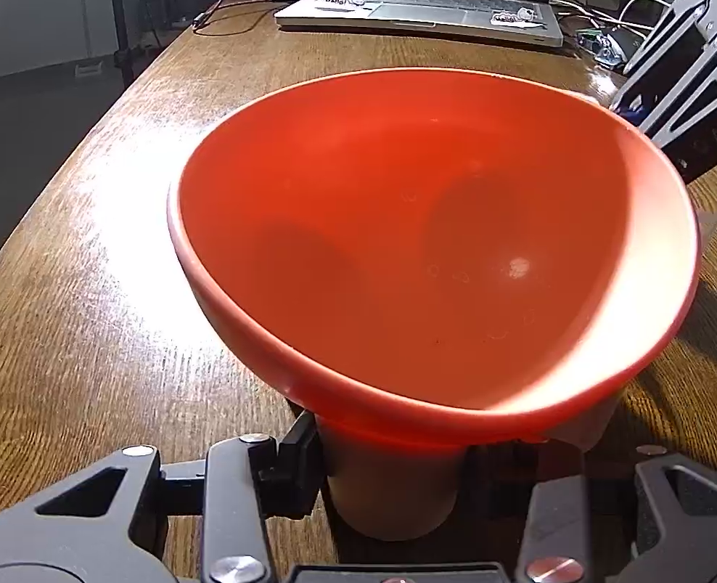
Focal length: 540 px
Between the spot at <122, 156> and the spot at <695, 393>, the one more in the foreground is the spot at <695, 393>.
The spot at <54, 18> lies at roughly 2.616 meters from the camera.
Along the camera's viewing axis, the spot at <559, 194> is 0.165 meters out.
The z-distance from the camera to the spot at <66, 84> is 2.579 meters.
